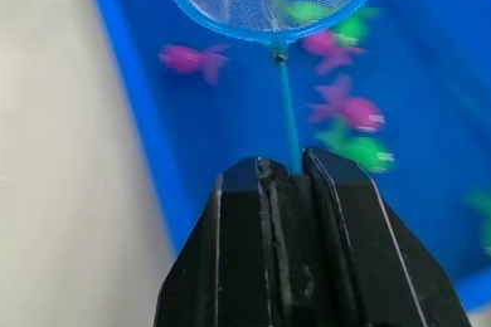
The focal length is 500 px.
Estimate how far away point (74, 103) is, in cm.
28.2
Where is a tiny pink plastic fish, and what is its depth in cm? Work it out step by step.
Location: (184, 59)
Edges: (165, 64), (223, 64)
Apparent span = 223 − 165 = 58 px
Physical span ≈ 3.2 cm
Depth = focal length × physical span / apparent span = 500 × 3.2 / 58 = 27.6 cm
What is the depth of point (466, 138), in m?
0.252
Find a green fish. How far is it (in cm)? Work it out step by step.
Location: (363, 150)
Edges: (330, 131), (391, 167)
Apparent span = √((391 − 330)² + (167 − 131)²) = 71 px
Physical span ≈ 3.5 cm
Depth = focal length × physical span / apparent span = 500 × 3.5 / 71 = 24.6 cm
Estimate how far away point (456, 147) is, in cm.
25.0
